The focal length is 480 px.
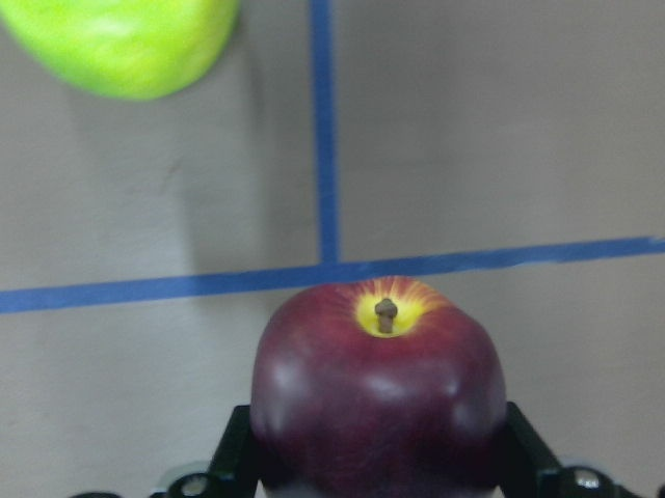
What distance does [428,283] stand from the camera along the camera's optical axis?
26.5 centimetres

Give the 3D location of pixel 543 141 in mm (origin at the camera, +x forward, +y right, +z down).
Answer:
(268, 115, -60)

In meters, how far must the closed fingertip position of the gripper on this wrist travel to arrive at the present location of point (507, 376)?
0.151

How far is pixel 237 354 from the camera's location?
9.84 inches

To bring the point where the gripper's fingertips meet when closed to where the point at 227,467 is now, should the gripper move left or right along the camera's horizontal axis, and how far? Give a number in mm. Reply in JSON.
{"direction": "left", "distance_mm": 38}

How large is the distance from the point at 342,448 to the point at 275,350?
3.3 centimetres

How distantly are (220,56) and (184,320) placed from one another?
131 mm

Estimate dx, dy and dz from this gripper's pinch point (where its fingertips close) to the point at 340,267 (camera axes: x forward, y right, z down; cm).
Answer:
(9.4, -1.0, -4.8)

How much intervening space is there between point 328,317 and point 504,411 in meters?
0.056

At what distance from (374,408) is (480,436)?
0.031m

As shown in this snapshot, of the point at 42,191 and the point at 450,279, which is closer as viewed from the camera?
the point at 42,191

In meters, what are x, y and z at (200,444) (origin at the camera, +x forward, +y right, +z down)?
(0.253, -0.072, 0.103)

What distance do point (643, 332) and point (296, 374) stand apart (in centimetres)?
26.6

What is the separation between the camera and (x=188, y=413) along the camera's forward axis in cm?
24.9

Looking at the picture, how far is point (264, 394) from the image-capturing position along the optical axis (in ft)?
0.432

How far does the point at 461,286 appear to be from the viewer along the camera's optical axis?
0.269 meters

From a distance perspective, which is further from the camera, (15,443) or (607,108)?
(607,108)

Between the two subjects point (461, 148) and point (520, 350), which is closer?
point (461, 148)

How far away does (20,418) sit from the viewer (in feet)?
0.763

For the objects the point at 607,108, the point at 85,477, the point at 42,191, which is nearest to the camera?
the point at 42,191

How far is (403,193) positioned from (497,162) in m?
0.056

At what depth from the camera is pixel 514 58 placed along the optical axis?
10.20 inches

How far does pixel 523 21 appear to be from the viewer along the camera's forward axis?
25.8 cm

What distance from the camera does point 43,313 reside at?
22.9cm

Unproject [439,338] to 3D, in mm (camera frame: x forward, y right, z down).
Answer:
(133, 28, 25)

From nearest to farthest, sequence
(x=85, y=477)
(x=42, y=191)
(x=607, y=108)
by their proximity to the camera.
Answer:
(x=42, y=191) → (x=85, y=477) → (x=607, y=108)

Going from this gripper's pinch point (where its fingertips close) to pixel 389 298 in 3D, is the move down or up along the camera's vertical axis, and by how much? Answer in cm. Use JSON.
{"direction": "up", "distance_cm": 4.3}
